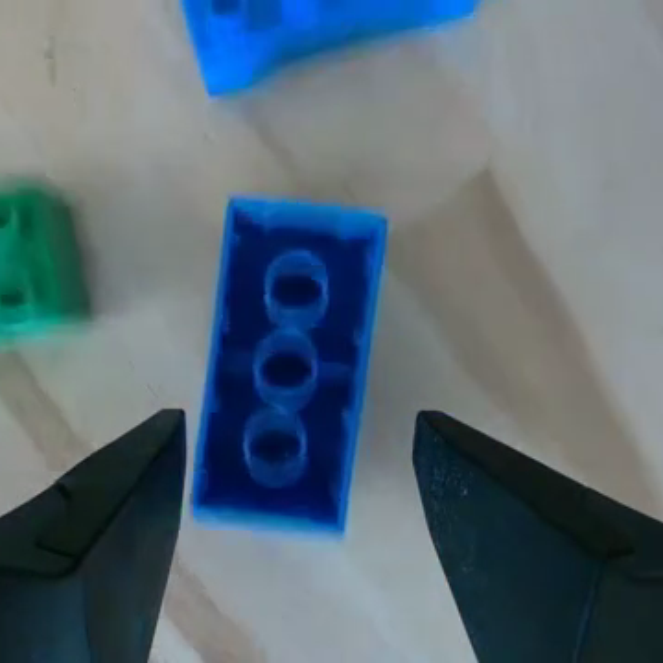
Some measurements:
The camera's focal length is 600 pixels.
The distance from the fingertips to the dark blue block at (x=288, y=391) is 0.01 meters.
